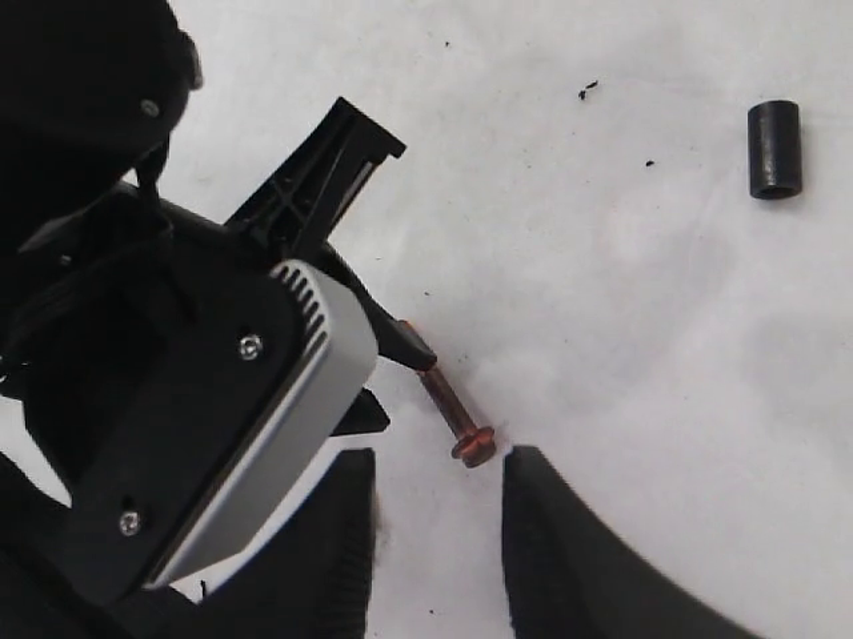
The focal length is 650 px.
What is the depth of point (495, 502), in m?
0.27
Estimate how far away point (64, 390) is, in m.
0.15
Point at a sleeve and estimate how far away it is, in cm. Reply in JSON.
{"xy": [773, 149], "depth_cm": 23.3}
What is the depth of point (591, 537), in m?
0.09
